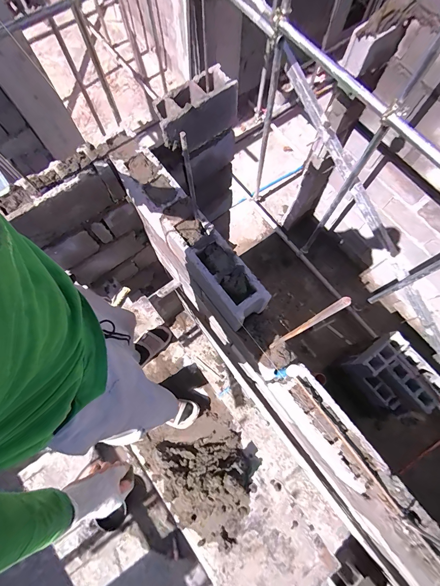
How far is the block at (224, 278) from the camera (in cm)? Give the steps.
Opposite edges: (190, 249), (245, 320)
Actual size ~ 29.1 cm
Apparent size = sqrt((245 - 190)**2 + (320 - 249)**2) = 90 px
Focal length ~ 290 px
Depth = focal length * actual size / apparent size = 290 * 29.1 / 90 = 93.8 cm
